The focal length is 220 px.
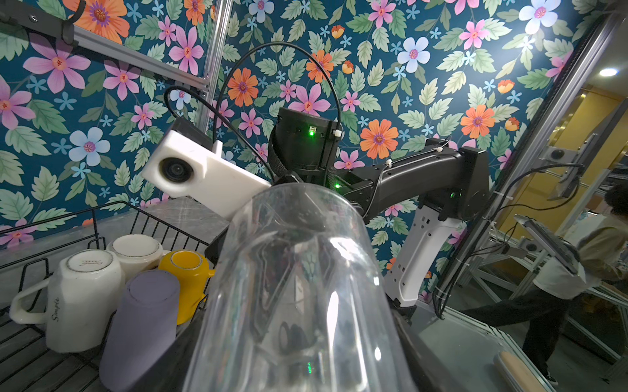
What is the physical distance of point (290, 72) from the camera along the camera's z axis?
734mm

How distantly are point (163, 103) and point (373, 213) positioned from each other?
0.693 m

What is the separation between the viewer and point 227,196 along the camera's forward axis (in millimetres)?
173

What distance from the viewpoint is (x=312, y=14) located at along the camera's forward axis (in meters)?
0.682

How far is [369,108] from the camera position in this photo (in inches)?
27.82

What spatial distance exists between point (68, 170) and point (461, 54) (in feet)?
3.432

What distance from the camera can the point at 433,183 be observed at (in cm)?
33.5

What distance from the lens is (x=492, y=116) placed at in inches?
25.28

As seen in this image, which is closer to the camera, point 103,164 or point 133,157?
point 103,164

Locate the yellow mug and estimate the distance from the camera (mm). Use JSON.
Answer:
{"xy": [185, 274], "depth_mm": 359}

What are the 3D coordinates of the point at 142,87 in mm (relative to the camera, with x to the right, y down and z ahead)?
(-424, -279, 583)

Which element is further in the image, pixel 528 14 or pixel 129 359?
pixel 528 14

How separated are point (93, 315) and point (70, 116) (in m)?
0.414

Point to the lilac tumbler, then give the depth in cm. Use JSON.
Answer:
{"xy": [142, 326], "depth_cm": 26.1}

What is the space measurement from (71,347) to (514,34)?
1.112 meters

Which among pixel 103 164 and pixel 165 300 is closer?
pixel 165 300

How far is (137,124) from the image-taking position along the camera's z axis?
612 mm

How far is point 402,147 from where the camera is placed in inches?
27.98

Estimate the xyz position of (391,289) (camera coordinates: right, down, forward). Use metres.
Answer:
(0.197, 0.188, 0.480)
